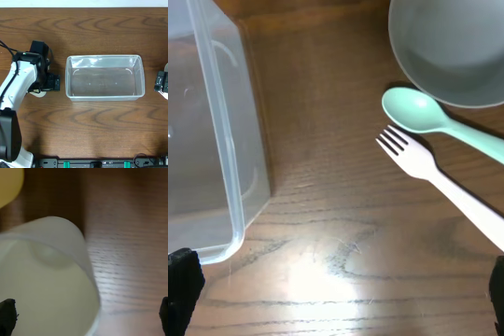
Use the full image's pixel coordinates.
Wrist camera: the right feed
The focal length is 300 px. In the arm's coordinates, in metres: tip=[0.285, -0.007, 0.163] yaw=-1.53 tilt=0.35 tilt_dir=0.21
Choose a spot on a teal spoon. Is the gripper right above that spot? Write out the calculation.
Teal spoon: at (466, 135)
Going straight down, the gripper lands at: (354, 190)
Offset right in the picture ≈ 0.091 m
Offset up in the picture ≈ 0.047 m
Picture right, in the arm's axes = (cos(yaw), sin(yaw)) = (cos(-1.53), sin(-1.53)) = (0.041, -0.999)
Picture up, in the arm's axes = (-sin(yaw), cos(yaw)) = (0.999, 0.041)
Move = offset right × picture right + offset up × picture up = 0.091 × (0.041, -0.999) + 0.047 × (0.999, 0.041) = (0.051, -0.089) m
Target = tip + move = (0.285, -0.007) + (0.051, -0.089) = (0.336, -0.096) m
Length of the move = √(0.051² + (-0.089)²) = 0.103 m
Lined up (within 0.02 m)? 0.103 ≥ 0.02, so no
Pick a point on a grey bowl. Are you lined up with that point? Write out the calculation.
Grey bowl: at (475, 47)
Going straight down, the gripper lands at: (354, 190)
Offset right in the picture ≈ 0.098 m
Offset up in the picture ≈ 0.121 m
Picture right, in the arm's axes = (cos(yaw), sin(yaw)) = (cos(-1.53), sin(-1.53)) = (0.041, -0.999)
Picture up, in the arm's axes = (-sin(yaw), cos(yaw)) = (0.999, 0.041)
Move = offset right × picture right + offset up × picture up = 0.098 × (0.041, -0.999) + 0.121 × (0.999, 0.041) = (0.125, -0.093) m
Target = tip + move = (0.285, -0.007) + (0.125, -0.093) = (0.410, -0.100) m
Length of the move = √(0.125² + (-0.093)²) = 0.156 m
Lined up (within 0.02 m)? 0.156 ≥ 0.02, so no
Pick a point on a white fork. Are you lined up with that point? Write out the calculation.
White fork: at (456, 197)
Going straight down, the gripper lands at: (354, 190)
Offset right in the picture ≈ 0.088 m
Offset up in the picture ≈ -0.005 m
Picture right, in the arm's axes = (cos(yaw), sin(yaw)) = (cos(-1.53), sin(-1.53)) = (0.041, -0.999)
Picture up, in the arm's axes = (-sin(yaw), cos(yaw)) = (0.999, 0.041)
Move = offset right × picture right + offset up × picture up = 0.088 × (0.041, -0.999) + (-0.005) × (0.999, 0.041) = (-0.001, -0.088) m
Target = tip + move = (0.285, -0.007) + (-0.001, -0.088) = (0.284, -0.095) m
Length of the move = √((-0.001)² + (-0.088)²) = 0.088 m
Lined up (within 0.02 m)? 0.088 ≥ 0.02, so no
